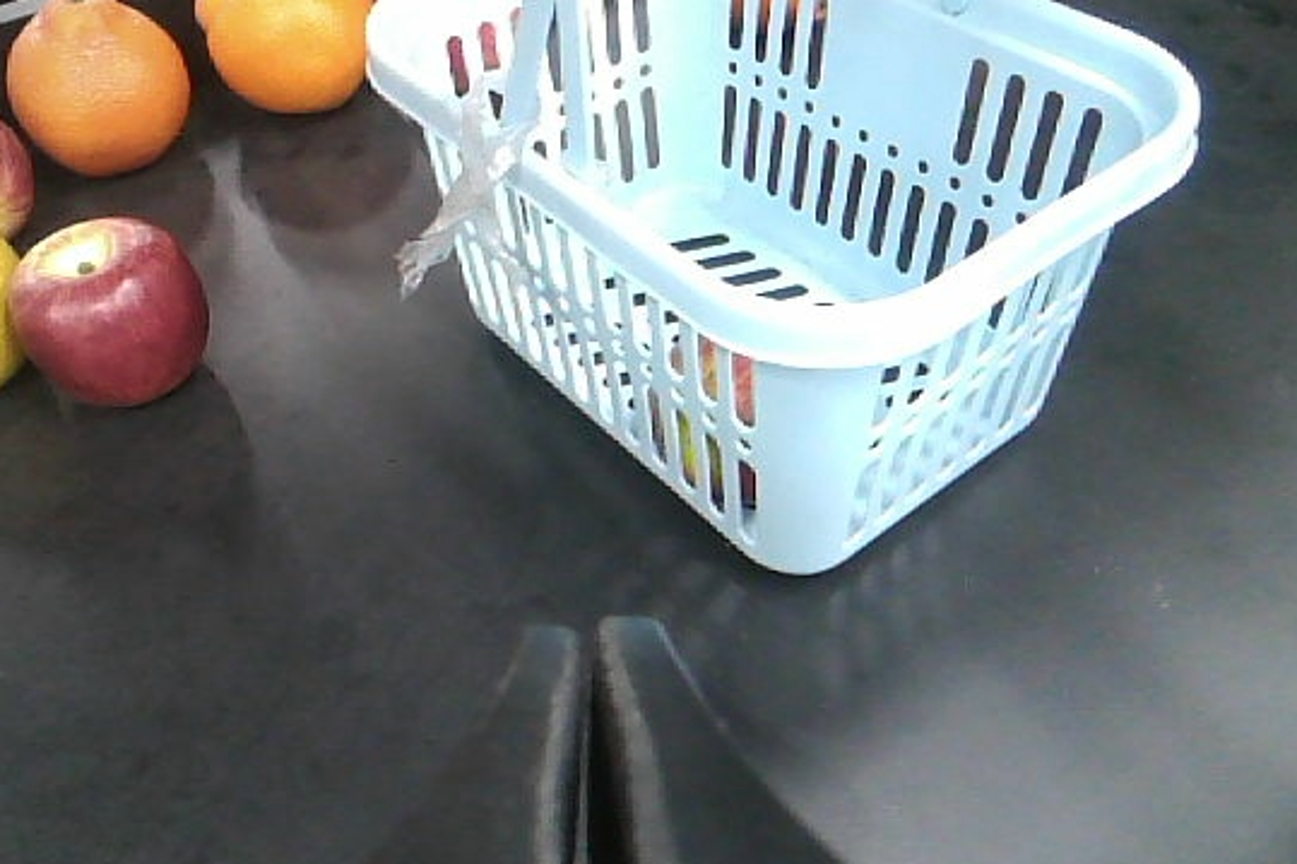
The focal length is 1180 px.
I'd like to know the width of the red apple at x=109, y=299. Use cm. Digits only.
7.8
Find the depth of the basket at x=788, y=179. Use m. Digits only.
0.561
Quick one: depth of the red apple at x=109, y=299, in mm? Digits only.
499
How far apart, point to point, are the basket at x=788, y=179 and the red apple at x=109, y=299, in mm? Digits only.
308
